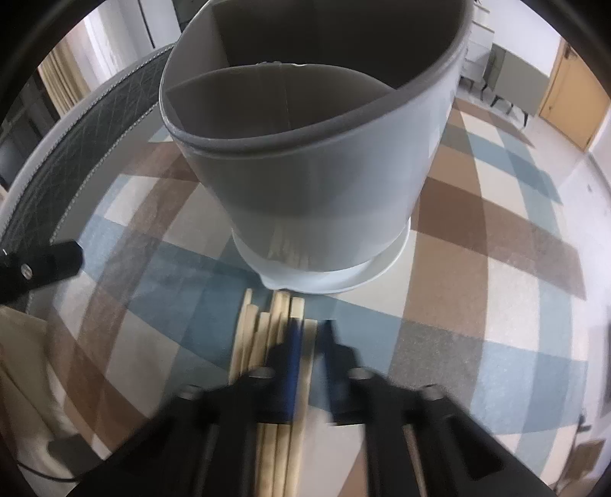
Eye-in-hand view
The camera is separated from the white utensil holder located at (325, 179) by 5 cm.
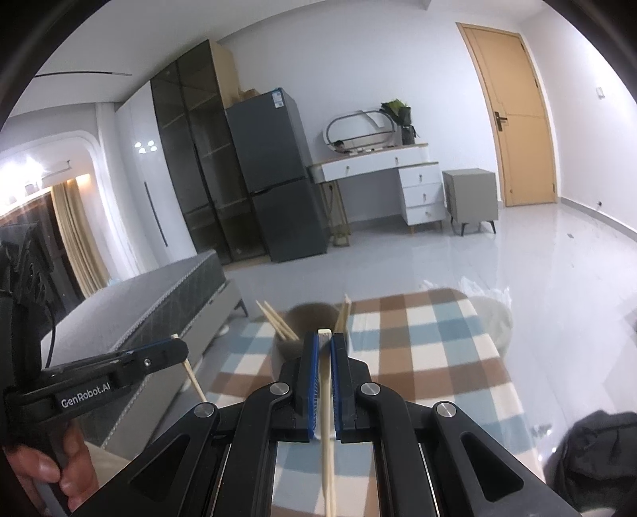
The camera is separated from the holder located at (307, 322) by 33 cm.
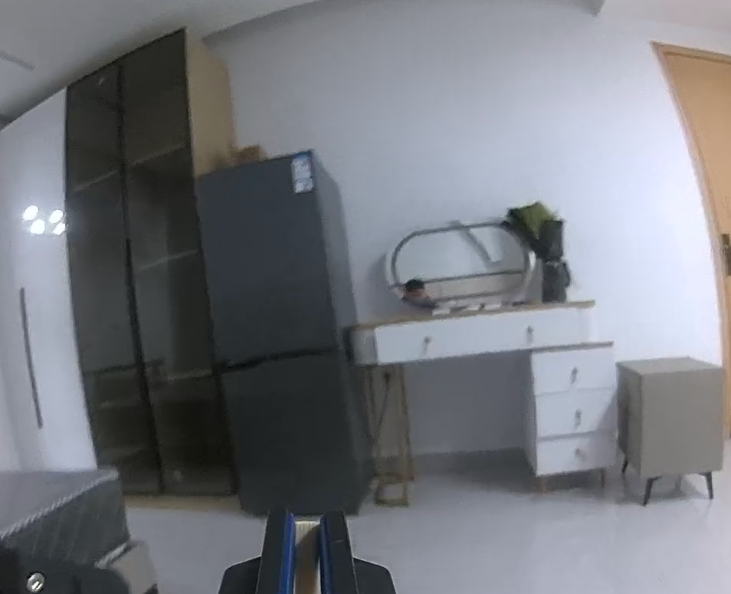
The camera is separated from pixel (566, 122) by 209 cm.
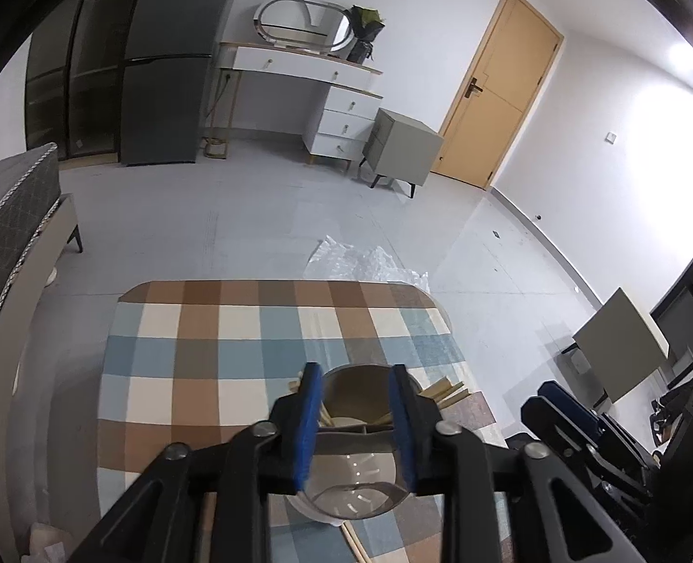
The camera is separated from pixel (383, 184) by 194 cm.
